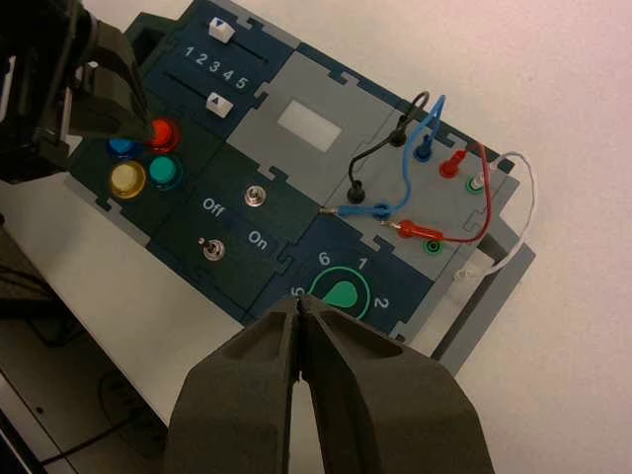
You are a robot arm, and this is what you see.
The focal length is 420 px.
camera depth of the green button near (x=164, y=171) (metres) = 0.328
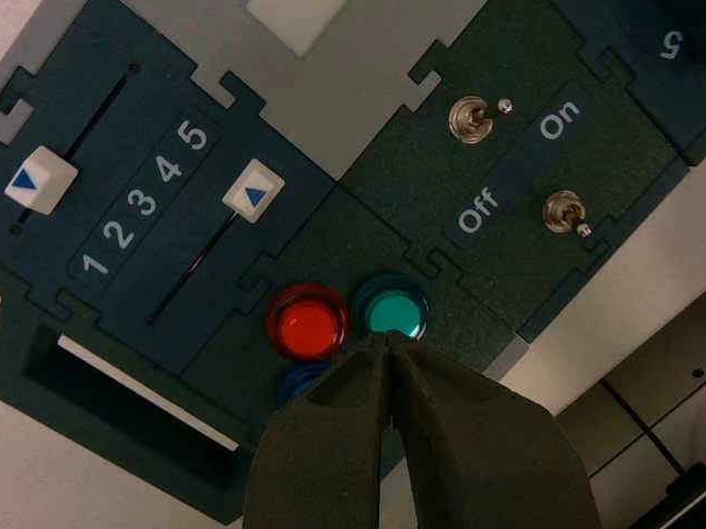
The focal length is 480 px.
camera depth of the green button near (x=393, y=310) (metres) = 0.182
